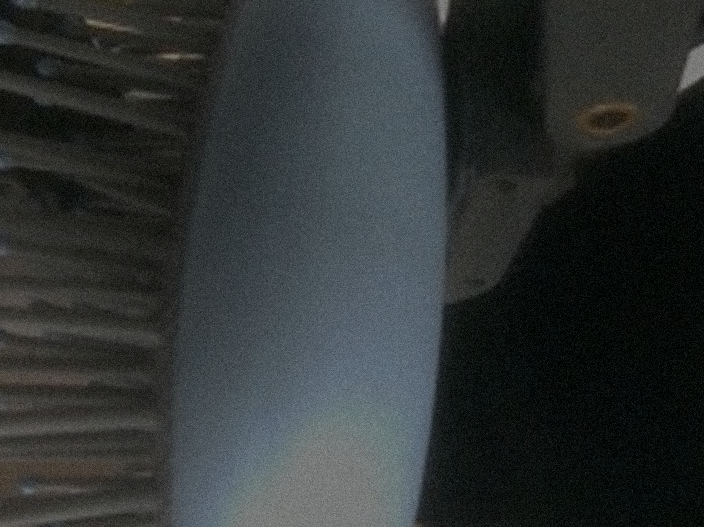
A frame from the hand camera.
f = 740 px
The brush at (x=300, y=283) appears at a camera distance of 5.8 cm.
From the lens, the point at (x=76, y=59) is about 7.5 cm away.
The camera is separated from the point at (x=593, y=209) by 146.9 cm.
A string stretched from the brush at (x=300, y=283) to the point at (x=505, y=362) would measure 145.1 cm.
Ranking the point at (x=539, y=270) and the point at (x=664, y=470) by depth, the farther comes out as the point at (x=539, y=270).
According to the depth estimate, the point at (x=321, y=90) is 6.2 cm from the camera.
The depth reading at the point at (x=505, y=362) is 146.3 cm.
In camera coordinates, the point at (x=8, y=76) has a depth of 7.2 cm.
